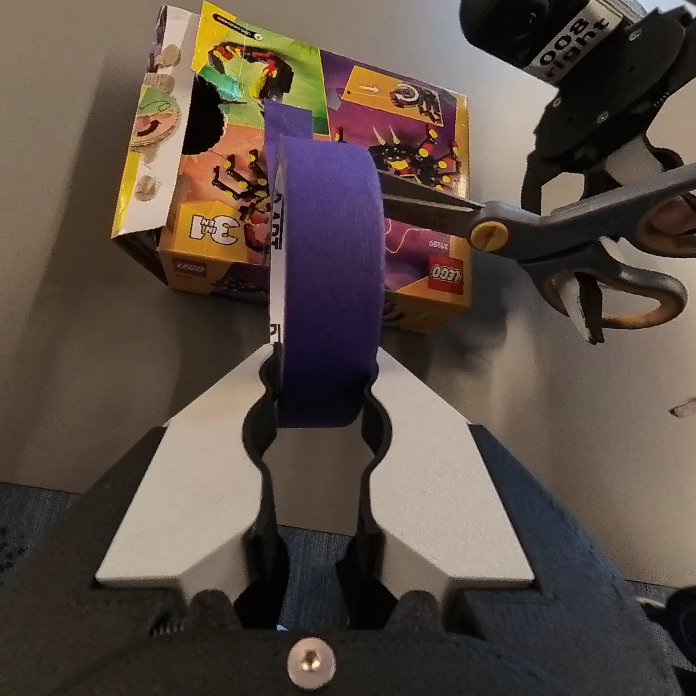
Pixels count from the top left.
Judging from the image, how far is the colourful toy box at pixel (404, 109) from the small scrap at pixel (694, 404)?
roughly 29.1 cm
Tell me: the loose strip at pixel (287, 120) or the surface at (291, 261), which is nearer the camera?
the surface at (291, 261)
The small scrap at pixel (694, 404) — depth?
roughly 31.0 cm
